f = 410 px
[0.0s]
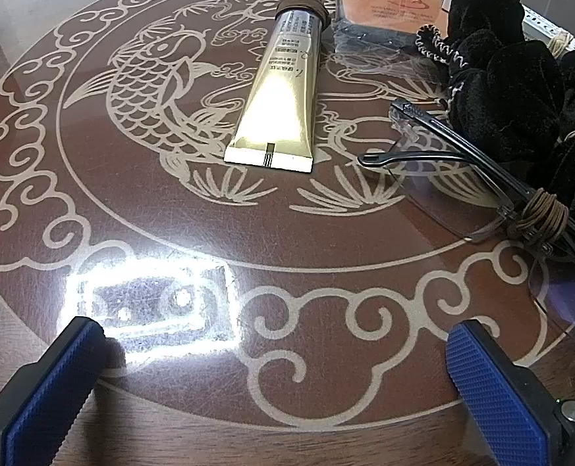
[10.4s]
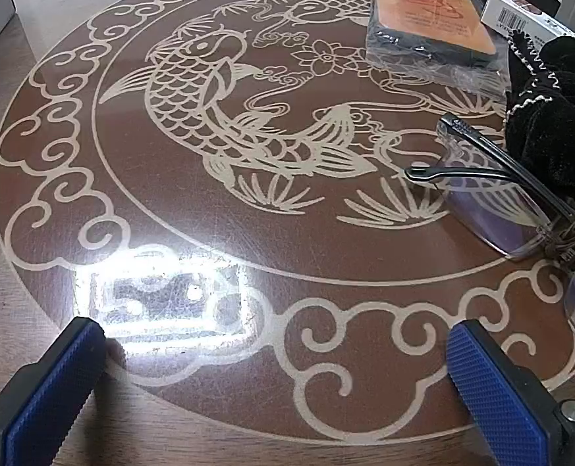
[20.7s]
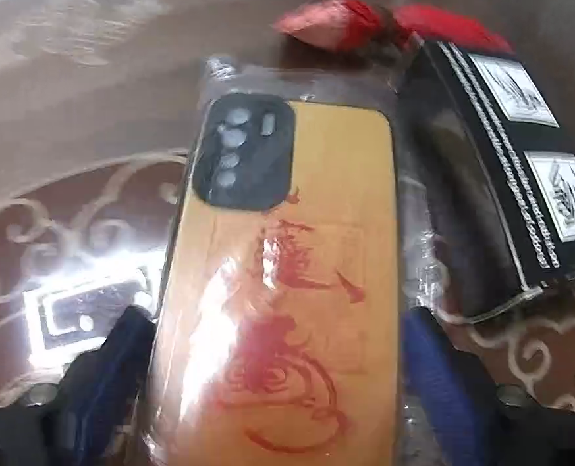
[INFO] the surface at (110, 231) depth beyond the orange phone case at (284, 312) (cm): 2
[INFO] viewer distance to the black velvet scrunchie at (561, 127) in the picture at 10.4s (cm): 12
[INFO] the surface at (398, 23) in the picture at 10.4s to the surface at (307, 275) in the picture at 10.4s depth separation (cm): 7
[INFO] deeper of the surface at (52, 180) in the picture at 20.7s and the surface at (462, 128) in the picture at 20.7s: surface at (52, 180) in the picture at 20.7s
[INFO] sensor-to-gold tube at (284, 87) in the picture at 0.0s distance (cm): 16
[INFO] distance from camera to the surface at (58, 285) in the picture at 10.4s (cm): 12
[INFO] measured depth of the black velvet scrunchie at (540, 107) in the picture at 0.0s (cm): 12
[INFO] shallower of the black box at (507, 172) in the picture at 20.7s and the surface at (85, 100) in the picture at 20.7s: black box at (507, 172) in the picture at 20.7s
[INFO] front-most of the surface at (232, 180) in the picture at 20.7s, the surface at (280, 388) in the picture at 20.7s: surface at (280, 388) in the picture at 20.7s
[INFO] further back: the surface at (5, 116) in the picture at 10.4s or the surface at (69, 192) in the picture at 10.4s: surface at (5, 116) in the picture at 10.4s
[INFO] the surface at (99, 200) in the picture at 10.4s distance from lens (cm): 14
